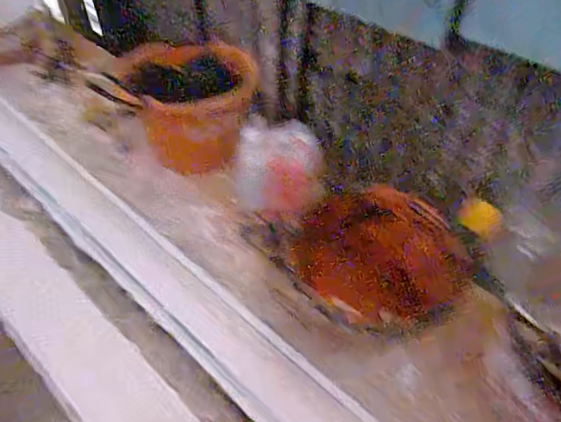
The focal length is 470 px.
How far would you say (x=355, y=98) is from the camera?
29.54 inches

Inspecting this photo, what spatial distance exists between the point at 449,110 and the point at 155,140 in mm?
625

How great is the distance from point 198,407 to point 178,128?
1.989ft

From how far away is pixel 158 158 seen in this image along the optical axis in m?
1.025

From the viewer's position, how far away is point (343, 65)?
29.89 inches

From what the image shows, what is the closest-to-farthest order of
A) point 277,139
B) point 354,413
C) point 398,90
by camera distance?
point 354,413, point 398,90, point 277,139

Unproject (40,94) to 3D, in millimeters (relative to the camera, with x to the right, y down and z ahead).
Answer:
(-659, -320, 1281)

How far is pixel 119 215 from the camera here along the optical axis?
87.5 centimetres

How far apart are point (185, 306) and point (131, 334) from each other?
0.089 m

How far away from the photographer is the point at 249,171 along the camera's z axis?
0.844m

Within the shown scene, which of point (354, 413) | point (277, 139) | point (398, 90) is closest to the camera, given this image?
point (354, 413)

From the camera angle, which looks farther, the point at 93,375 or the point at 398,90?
the point at 398,90

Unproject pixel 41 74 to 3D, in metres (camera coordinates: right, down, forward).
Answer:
(-0.691, -0.395, 1.346)

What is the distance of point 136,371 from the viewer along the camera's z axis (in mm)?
651

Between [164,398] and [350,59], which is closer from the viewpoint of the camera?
[164,398]

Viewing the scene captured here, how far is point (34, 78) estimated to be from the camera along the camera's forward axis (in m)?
1.317

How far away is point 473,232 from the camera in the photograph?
0.659m

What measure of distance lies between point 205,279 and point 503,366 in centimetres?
45.1

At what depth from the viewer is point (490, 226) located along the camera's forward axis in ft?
2.084

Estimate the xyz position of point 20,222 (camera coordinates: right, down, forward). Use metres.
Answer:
(-0.467, 0.021, 0.838)

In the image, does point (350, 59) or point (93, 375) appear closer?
point (93, 375)

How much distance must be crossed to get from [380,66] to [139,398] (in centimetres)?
59.8

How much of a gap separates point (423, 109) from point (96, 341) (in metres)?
0.583
